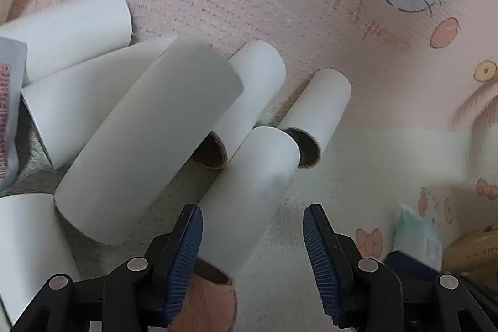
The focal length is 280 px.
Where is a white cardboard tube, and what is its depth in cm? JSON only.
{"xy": [311, 121], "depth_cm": 20.8}
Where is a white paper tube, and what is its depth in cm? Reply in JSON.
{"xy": [144, 141], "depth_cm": 10.9}
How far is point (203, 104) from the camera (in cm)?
12.2
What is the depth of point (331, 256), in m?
0.083
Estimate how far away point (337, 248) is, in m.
0.087
